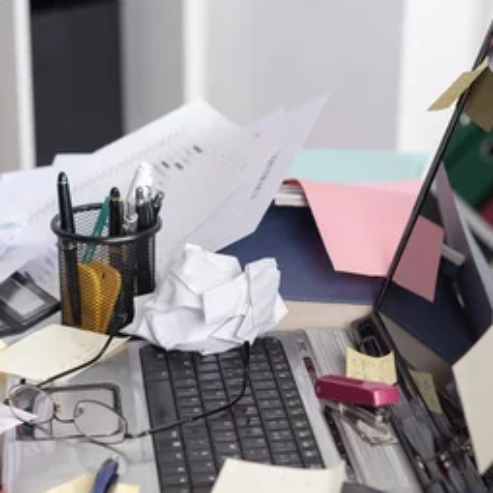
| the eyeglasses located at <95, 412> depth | 1376 mm |
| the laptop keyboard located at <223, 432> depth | 1339 mm |
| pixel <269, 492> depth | 1247 mm |
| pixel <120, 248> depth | 1480 mm |
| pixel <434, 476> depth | 1290 mm |
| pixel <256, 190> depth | 1578 mm |
